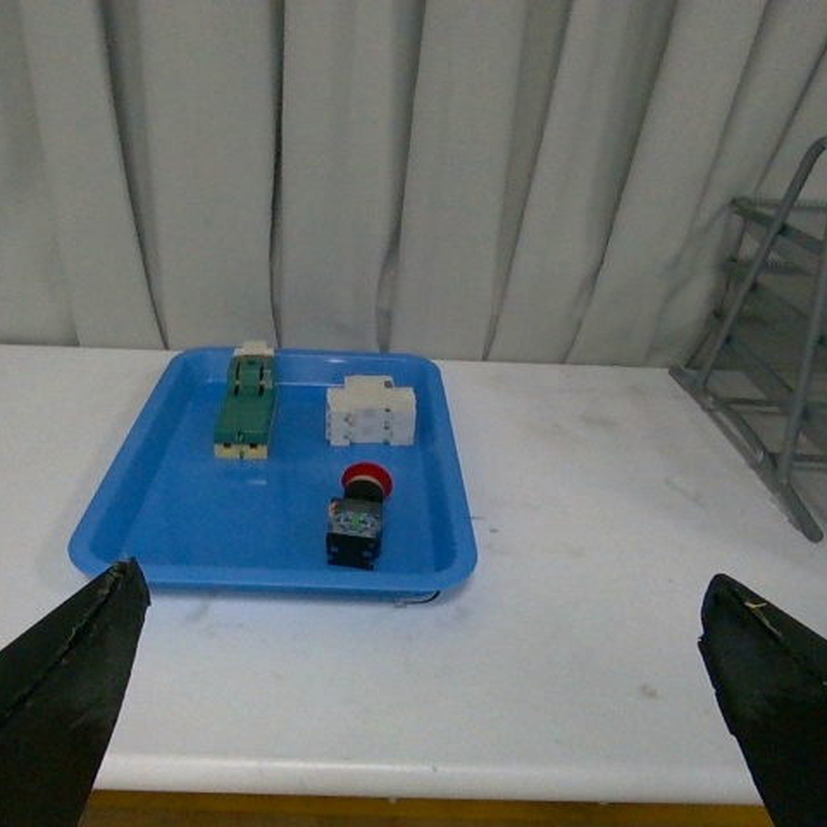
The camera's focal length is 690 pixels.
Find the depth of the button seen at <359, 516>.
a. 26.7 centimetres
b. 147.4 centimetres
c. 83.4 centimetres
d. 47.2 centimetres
d

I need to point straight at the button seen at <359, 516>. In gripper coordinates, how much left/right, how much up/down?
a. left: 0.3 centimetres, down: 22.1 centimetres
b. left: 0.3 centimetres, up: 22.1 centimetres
a

